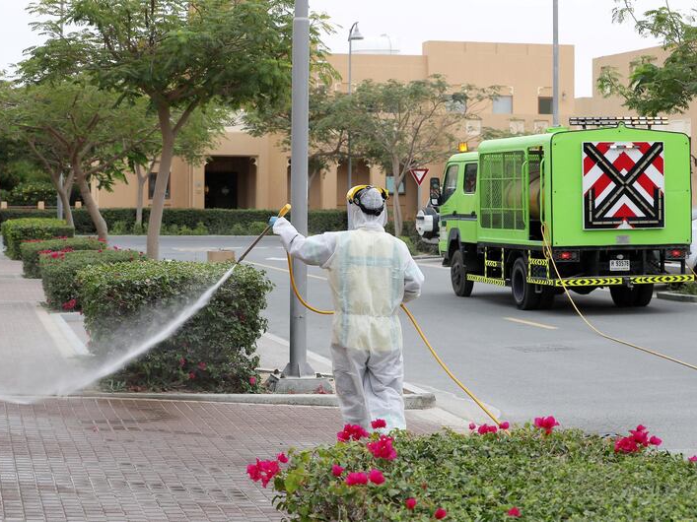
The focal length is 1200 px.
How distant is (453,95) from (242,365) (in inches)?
1446

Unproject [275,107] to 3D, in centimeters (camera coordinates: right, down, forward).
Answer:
(-119, -251, 1963)

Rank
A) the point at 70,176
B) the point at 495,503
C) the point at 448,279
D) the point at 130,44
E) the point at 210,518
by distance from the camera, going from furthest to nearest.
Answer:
the point at 70,176, the point at 448,279, the point at 130,44, the point at 210,518, the point at 495,503

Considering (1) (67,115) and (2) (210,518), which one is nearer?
(2) (210,518)

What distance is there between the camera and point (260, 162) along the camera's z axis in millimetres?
61322

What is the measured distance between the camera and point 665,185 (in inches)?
777

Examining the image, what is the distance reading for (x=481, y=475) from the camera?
15.7 ft

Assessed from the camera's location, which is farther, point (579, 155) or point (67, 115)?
point (67, 115)

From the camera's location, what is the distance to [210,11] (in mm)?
18207

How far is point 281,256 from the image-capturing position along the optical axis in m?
40.0

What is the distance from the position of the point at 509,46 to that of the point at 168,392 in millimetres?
53768

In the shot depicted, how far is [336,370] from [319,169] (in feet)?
163

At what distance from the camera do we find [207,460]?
803 cm

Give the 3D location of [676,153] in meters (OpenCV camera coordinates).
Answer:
(5.42, -1.78, 19.79)

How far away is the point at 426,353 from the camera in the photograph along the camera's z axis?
14904mm

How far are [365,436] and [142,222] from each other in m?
55.9

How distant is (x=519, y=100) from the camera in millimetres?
62763

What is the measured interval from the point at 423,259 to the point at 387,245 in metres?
31.8

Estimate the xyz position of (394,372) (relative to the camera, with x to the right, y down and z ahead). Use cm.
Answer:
(26, 63, 670)

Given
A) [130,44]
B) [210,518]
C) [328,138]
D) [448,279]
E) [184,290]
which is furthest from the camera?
[328,138]

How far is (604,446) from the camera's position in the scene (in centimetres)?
534

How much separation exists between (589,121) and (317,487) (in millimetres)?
16588
